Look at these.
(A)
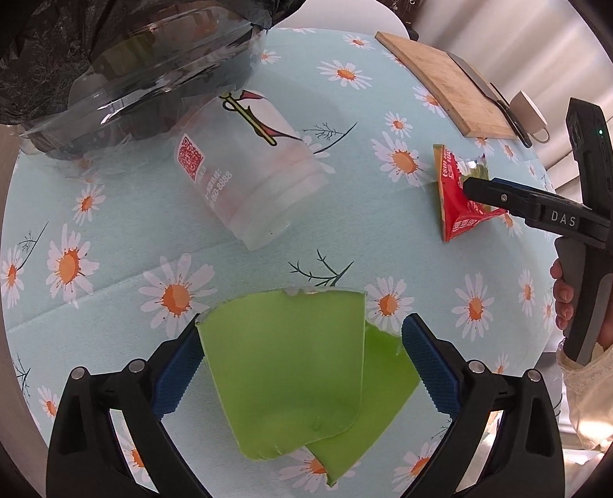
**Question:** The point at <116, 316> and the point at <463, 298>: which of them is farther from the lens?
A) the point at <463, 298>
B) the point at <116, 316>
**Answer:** A) the point at <463, 298>

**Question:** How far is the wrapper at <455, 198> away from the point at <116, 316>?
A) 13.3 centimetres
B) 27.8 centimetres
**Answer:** B) 27.8 centimetres

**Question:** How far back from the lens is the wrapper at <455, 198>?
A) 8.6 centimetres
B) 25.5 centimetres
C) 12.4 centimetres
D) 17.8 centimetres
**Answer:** D) 17.8 centimetres

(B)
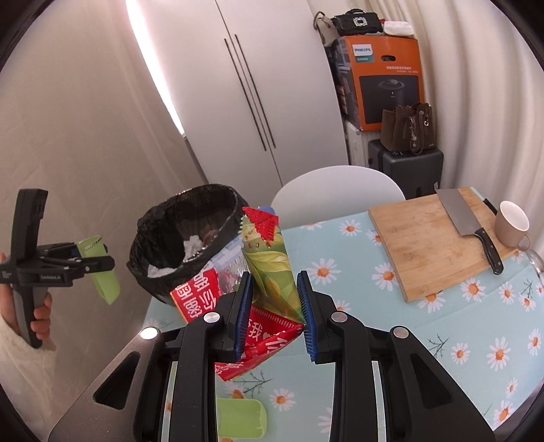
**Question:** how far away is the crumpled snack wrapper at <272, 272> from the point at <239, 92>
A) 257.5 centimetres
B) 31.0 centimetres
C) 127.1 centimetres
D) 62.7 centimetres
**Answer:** C) 127.1 centimetres

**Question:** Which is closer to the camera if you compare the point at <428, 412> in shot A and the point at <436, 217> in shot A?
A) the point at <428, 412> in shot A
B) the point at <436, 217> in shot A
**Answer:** A) the point at <428, 412> in shot A

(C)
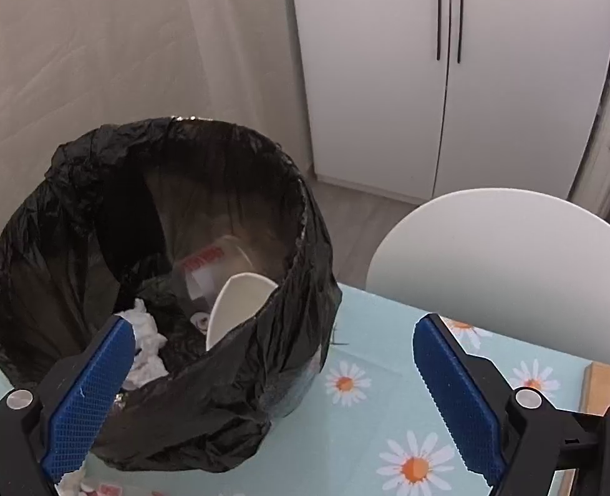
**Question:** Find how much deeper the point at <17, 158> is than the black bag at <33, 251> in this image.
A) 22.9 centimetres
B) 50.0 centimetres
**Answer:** A) 22.9 centimetres

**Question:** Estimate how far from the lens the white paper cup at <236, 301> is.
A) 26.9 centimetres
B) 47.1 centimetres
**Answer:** A) 26.9 centimetres

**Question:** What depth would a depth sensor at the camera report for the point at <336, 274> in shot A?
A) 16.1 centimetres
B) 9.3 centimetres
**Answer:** A) 16.1 centimetres

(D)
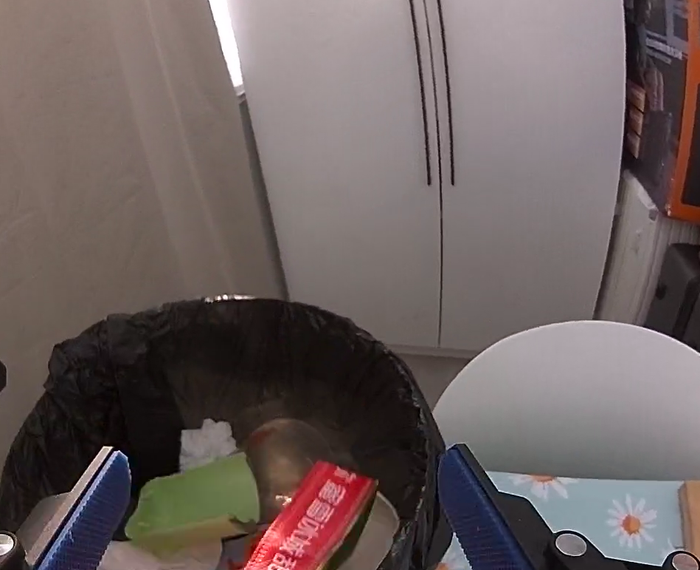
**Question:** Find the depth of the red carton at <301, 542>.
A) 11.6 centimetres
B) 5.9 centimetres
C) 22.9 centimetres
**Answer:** C) 22.9 centimetres

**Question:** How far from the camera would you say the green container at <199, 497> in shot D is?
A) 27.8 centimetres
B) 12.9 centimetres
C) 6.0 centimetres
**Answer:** A) 27.8 centimetres

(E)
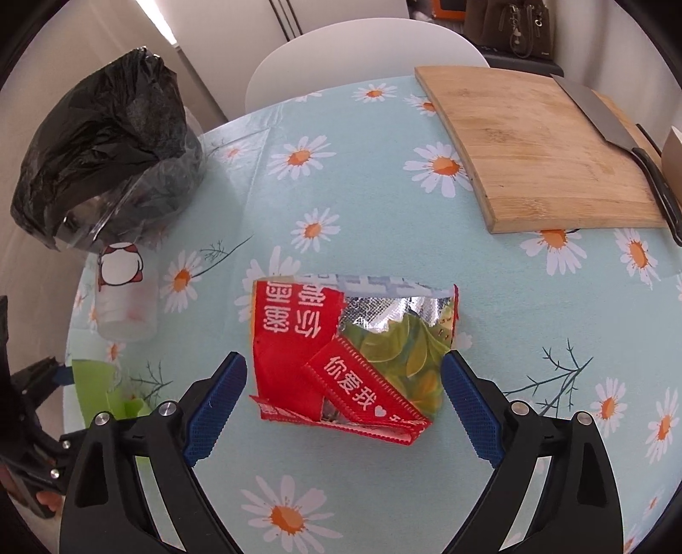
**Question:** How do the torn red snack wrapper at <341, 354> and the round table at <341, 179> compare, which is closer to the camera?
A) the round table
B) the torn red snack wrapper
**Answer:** B) the torn red snack wrapper

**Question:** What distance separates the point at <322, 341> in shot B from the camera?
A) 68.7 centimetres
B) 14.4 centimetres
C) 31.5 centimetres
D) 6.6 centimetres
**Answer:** D) 6.6 centimetres

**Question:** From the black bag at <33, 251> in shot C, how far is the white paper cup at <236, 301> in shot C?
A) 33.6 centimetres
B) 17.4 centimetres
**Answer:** B) 17.4 centimetres

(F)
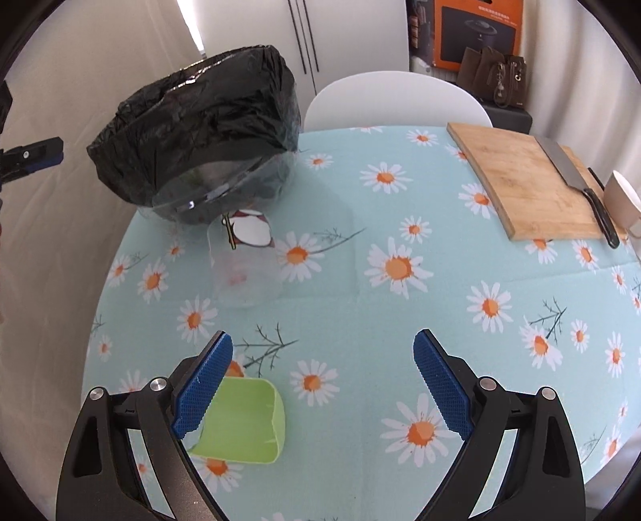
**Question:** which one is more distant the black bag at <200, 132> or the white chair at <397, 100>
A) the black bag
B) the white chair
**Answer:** B) the white chair

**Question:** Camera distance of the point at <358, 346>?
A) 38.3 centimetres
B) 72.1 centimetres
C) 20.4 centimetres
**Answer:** C) 20.4 centimetres

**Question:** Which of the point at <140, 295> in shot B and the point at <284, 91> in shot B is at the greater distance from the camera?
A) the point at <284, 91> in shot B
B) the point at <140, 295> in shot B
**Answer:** A) the point at <284, 91> in shot B

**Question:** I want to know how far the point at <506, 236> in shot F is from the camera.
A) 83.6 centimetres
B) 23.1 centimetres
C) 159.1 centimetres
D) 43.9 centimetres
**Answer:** B) 23.1 centimetres

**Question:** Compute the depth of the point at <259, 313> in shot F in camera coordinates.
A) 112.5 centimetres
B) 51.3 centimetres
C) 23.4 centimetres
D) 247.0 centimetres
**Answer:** C) 23.4 centimetres

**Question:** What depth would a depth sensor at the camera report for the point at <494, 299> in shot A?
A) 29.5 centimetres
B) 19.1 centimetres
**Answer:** B) 19.1 centimetres

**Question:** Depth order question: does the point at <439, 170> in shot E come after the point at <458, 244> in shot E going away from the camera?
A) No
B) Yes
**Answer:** B) Yes

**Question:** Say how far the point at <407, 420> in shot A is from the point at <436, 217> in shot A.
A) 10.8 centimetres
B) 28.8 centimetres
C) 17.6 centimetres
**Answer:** C) 17.6 centimetres

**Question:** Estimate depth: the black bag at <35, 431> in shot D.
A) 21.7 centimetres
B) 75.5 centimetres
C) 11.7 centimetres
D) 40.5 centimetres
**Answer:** A) 21.7 centimetres

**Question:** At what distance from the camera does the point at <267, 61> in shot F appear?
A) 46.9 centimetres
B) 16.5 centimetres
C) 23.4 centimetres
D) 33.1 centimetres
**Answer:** B) 16.5 centimetres

